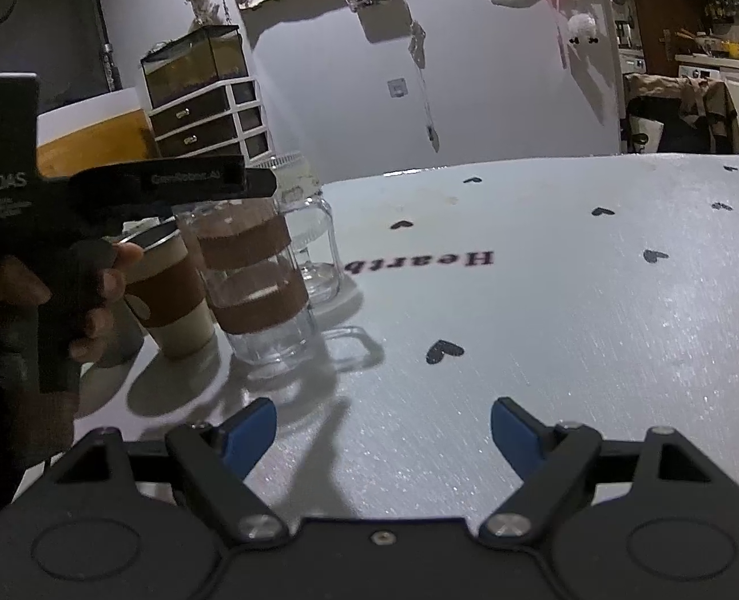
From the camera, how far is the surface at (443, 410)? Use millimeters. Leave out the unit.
234
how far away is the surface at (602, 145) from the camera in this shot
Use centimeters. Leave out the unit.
109.4
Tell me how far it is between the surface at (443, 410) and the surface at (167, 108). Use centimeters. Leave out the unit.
136.3
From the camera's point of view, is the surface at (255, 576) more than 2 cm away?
yes
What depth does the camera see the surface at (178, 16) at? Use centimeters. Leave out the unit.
120.0
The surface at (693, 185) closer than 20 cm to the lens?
no
